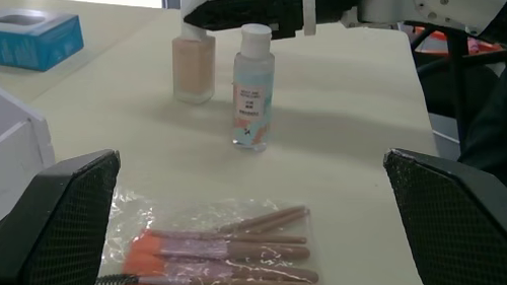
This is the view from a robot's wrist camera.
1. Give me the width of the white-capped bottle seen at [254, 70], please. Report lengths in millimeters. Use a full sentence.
The width across the white-capped bottle seen at [254, 70] works out to 31mm.
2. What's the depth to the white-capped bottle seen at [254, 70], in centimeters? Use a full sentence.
Relative to the camera, the white-capped bottle seen at [254, 70] sits at a depth of 30.7cm.
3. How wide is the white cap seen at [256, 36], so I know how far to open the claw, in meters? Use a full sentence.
The real-world width of the white cap seen at [256, 36] is close to 0.021m.
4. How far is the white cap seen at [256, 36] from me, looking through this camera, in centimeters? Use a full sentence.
Relative to the camera, the white cap seen at [256, 36] sits at a depth of 29.5cm.
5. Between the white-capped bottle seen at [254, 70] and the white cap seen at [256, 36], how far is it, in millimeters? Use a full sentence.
The 3D distance between the white cap seen at [256, 36] and the white-capped bottle seen at [254, 70] comes to 27mm.
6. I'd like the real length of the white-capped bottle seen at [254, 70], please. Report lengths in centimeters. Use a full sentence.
Along its longest axis, the white-capped bottle seen at [254, 70] measures 10.5cm.
